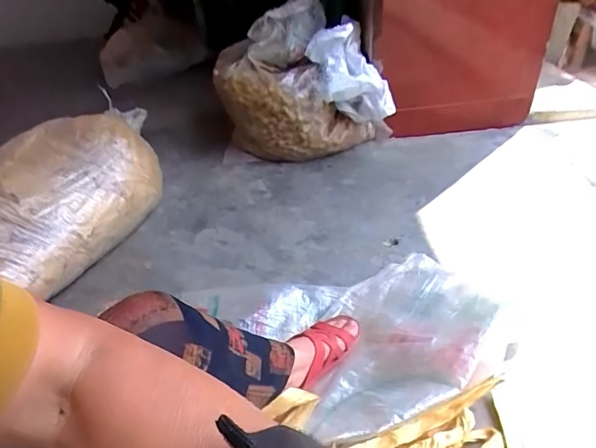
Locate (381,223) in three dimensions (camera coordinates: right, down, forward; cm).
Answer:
(21.8, 0.0, 117.6)

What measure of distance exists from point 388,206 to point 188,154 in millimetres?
713

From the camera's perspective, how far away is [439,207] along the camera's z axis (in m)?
1.25

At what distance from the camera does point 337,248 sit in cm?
111.6

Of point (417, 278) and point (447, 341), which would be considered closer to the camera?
point (447, 341)

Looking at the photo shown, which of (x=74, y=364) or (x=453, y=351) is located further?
(x=453, y=351)

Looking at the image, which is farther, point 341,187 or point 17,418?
point 341,187

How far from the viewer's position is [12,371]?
0.20 m

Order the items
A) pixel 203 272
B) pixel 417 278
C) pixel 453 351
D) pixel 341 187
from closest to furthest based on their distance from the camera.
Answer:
pixel 453 351
pixel 417 278
pixel 203 272
pixel 341 187

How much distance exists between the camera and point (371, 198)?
1.22 m

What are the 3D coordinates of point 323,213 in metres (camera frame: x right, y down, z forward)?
(0.068, -0.028, 1.200)

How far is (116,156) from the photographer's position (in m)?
1.10

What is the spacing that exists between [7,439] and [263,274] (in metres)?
0.79

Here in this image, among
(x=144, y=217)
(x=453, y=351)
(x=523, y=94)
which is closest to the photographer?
(x=453, y=351)

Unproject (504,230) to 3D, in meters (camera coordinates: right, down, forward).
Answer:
(0.612, 0.021, 1.336)

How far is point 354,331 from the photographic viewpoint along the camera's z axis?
2.644ft

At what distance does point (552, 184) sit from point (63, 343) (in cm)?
140.1

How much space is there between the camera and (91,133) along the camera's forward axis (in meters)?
1.11

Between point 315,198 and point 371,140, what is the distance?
314mm

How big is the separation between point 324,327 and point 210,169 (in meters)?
0.78

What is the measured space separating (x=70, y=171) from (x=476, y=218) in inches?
42.67

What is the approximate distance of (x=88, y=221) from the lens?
1000mm

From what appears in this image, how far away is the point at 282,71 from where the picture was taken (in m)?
1.36
